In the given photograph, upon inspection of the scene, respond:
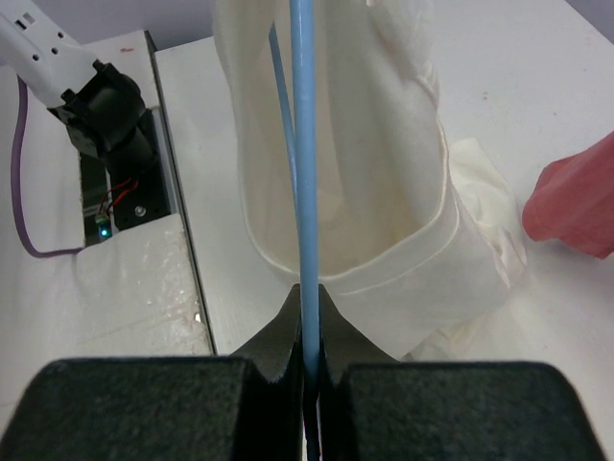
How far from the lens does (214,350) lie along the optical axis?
0.41 metres

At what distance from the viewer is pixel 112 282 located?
1.474ft

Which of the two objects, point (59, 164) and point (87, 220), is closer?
point (87, 220)

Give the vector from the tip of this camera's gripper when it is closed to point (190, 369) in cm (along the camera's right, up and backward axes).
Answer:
(-1.0, 0.6, 11.5)

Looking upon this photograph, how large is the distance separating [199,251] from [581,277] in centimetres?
45.2

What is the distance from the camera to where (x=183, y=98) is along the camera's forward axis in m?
0.59

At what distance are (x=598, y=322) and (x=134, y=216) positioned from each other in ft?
1.82

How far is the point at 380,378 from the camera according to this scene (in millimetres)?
33

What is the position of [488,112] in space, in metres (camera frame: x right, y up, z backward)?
(0.253, 0.179, -0.544)

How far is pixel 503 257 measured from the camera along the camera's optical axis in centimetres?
40.0

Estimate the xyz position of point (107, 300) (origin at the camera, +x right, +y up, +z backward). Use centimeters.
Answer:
(-24.3, -7.5, -44.0)

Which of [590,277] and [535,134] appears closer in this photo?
[590,277]

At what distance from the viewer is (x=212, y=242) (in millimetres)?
473

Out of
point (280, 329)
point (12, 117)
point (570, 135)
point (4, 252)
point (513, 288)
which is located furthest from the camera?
point (12, 117)

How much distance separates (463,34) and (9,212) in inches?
29.13

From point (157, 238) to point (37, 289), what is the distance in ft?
0.50

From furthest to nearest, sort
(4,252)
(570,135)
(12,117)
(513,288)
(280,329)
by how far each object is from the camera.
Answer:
(12,117), (570,135), (4,252), (513,288), (280,329)

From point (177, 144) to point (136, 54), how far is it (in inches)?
8.45

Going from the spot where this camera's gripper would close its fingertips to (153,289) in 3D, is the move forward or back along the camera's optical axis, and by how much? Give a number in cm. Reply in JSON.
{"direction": "forward", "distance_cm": 29.3}

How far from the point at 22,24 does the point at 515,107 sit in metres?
0.59

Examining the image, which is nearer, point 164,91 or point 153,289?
point 153,289

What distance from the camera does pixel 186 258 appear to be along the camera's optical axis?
18.05 inches

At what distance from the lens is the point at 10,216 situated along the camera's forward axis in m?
0.50

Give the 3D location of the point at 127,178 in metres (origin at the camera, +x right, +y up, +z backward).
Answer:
(-0.251, 0.078, -0.503)

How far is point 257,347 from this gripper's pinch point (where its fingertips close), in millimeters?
65

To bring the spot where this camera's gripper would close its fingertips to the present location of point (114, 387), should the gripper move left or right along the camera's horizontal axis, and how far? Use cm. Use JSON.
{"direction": "left", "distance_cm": 1.6}

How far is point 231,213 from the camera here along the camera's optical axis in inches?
19.30
